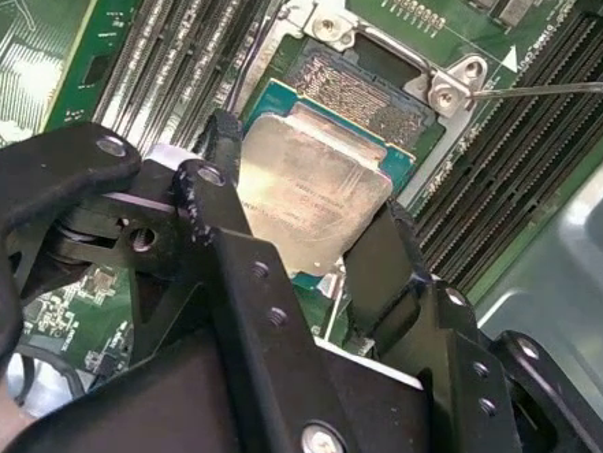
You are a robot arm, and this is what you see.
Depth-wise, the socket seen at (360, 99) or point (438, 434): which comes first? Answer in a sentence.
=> Comparing the socket seen at (360, 99) and point (438, 434), the smaller distance from the camera belongs to point (438, 434).
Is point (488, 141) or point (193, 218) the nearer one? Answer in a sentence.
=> In the depth comparison of point (488, 141) and point (193, 218), the closer one is point (193, 218).
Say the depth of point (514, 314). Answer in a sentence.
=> The estimated depth of point (514, 314) from the camera is 8.3 inches.
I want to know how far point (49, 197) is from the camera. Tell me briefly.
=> The distance between the lens and point (49, 197) is 3.2 inches.
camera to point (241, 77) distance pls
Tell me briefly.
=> Point (241, 77) appears at a camera distance of 7.1 inches.
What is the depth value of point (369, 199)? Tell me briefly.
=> The distance from the camera to point (369, 199) is 5.8 inches.
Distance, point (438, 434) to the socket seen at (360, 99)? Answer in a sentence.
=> The distance of point (438, 434) from the socket seen at (360, 99) is about 5.0 inches.
